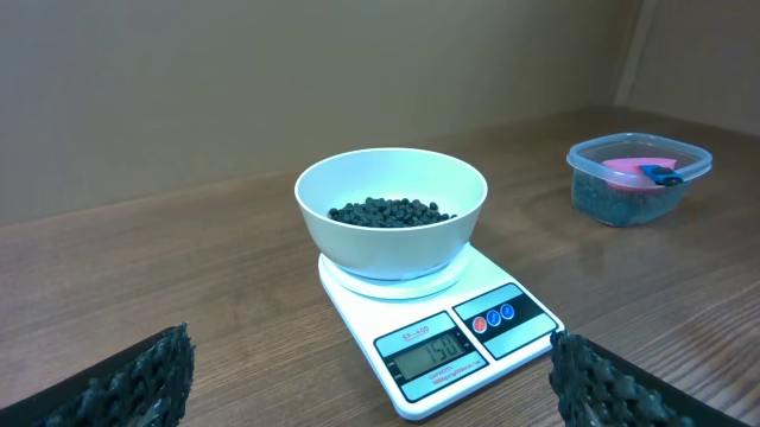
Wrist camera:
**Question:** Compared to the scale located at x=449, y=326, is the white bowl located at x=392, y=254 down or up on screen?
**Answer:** Up

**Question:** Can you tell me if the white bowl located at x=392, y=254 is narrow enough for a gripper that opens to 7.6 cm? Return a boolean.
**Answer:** False

